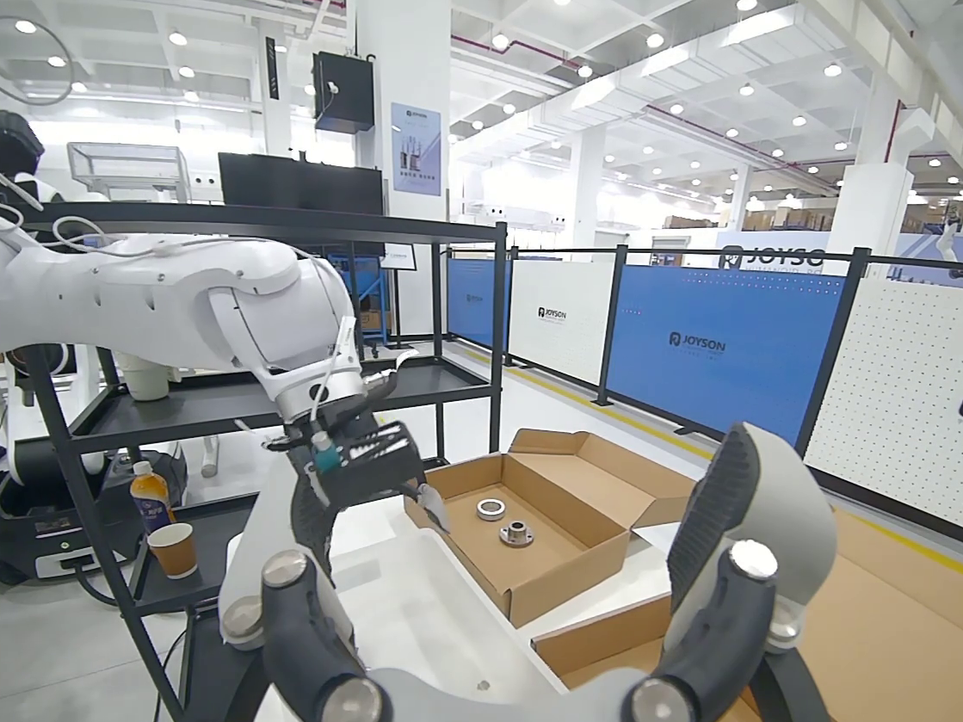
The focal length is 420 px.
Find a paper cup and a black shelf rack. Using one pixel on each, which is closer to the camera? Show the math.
Paper cup: at (172, 544), depth ≈ 72.4 cm
Black shelf rack: at (211, 402), depth ≈ 80.8 cm
Depths: 72.4 < 80.8
Closer to the camera: paper cup
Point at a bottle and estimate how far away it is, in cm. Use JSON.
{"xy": [149, 490], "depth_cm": 80.1}
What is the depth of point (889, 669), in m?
0.34
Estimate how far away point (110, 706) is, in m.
1.05
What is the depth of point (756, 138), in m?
5.27
